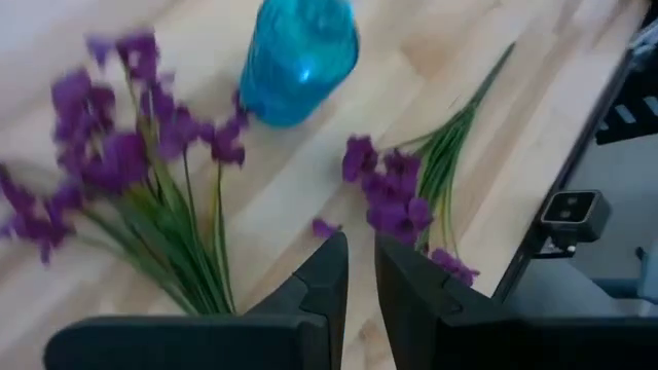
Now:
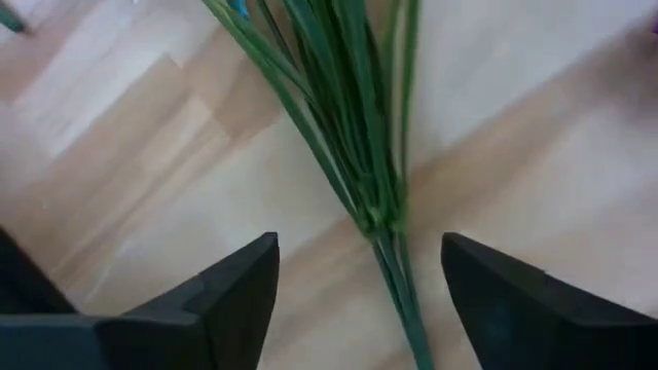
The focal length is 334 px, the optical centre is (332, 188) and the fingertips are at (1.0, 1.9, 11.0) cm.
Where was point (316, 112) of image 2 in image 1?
[182, 289]
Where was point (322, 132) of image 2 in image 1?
[185, 300]
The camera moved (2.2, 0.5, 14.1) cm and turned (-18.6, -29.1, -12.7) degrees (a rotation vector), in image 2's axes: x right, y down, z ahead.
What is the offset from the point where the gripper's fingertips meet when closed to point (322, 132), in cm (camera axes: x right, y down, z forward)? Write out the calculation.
Match in image 1: (185, 300)
Lens distortion: small, but there's too little parallax to triangulate reliably
Depth ≈ 10.6 cm
Right of the camera = (x - centre x) · depth / focal length = (322 - 332) · 10.6 / 334 = -0.3 cm
Down from the camera = (y - centre y) · depth / focal length = (132 - 188) · 10.6 / 334 = -1.8 cm
From the fingertips = (right, down, depth) - fingertips = (-0.3, -1.8, 10.6) - (1.0, 1.9, 11.0) = (-1.3, -3.7, -0.4) cm
Between the fingers? no
